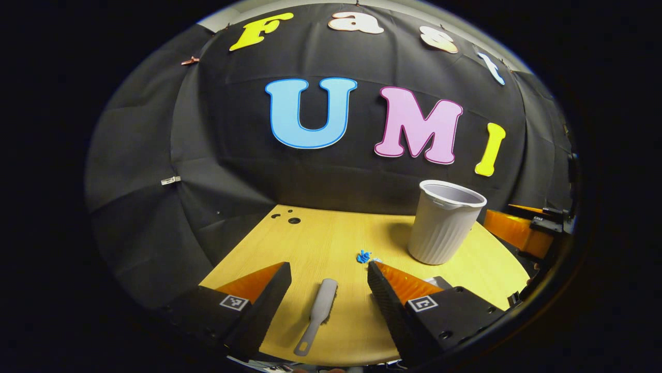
* **sensor-to-broom @ (316, 314) distance (inches):** 9.1
* **the desk @ (320, 238) depth value (inches):** 22.3
* **the spot at pixel (436, 108) depth value (inches):** 17.0
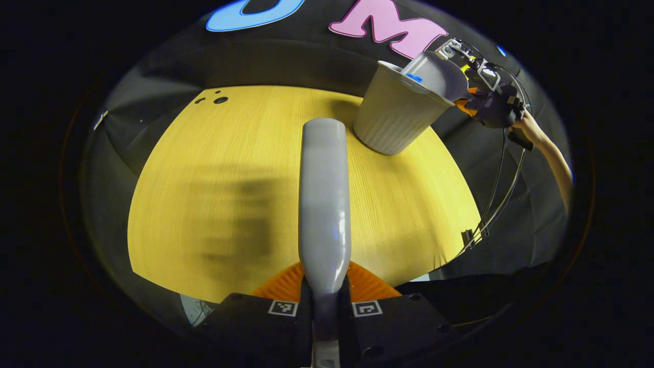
* **sensor-to-yellow wooden table @ (214, 193) distance (inches):** 9.7
* **the white ribbed garbage bin @ (392, 116) depth value (inches):** 12.0
* **the small broom @ (324, 200) depth value (inches):** 4.4
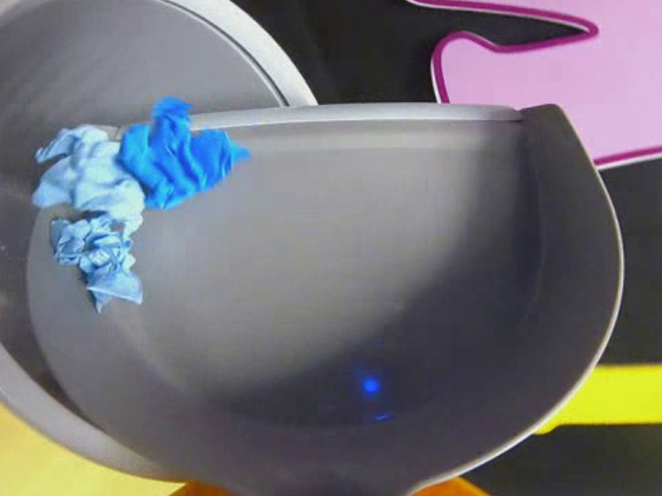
* **sensor-to-bright blue wad @ (173, 155) distance (inches):** 6.6
* **the spot at pixel (455, 123) depth value (inches):** 6.8
* **the dustpan @ (375, 303) depth value (inches):** 6.3
